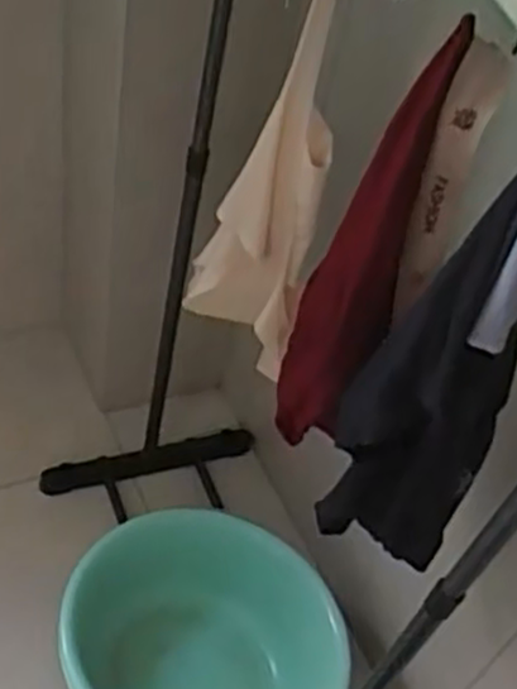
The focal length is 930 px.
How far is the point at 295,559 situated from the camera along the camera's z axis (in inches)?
50.11

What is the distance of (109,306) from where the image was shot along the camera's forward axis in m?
1.595

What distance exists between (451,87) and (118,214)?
897 millimetres

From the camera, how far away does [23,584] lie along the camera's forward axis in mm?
1412

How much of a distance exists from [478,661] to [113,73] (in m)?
0.919

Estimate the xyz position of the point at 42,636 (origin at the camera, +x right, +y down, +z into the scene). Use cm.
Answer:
(-33.2, 44.9, 137.8)

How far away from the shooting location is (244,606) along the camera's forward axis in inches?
49.88

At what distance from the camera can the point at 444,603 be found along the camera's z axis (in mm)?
778

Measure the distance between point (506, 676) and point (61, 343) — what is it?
36.36 inches

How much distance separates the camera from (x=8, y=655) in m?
1.353

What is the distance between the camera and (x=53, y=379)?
164.0 cm

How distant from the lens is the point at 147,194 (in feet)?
4.924

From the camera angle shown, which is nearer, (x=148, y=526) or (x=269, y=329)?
(x=269, y=329)

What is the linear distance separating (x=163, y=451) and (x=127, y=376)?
0.154m

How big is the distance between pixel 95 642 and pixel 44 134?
0.760m

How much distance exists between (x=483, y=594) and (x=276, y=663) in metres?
0.315

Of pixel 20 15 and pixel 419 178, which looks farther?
pixel 20 15

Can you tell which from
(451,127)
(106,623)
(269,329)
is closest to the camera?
(451,127)

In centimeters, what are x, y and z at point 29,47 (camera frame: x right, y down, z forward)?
(-31.1, -40.0, 128.4)

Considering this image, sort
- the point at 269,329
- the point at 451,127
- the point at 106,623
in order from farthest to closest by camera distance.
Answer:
the point at 106,623, the point at 269,329, the point at 451,127

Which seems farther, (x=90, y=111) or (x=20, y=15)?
(x=90, y=111)

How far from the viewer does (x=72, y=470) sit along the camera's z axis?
1.498 meters

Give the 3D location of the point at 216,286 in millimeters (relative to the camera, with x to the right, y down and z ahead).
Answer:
(-49, -65, 1083)
